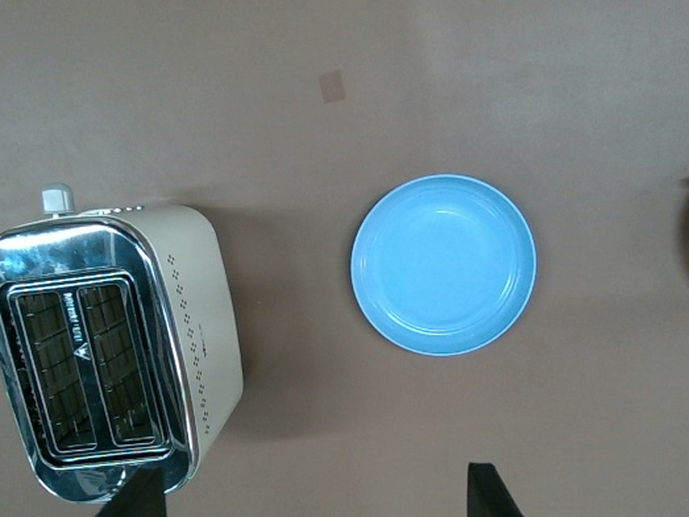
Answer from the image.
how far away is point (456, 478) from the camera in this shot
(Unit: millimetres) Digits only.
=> 612
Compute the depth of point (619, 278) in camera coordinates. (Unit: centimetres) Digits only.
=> 56.5
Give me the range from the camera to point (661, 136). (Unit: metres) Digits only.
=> 0.540
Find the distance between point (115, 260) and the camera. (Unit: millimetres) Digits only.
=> 400
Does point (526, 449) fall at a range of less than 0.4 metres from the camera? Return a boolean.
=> False
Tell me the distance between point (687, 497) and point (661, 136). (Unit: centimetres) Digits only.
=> 43.4
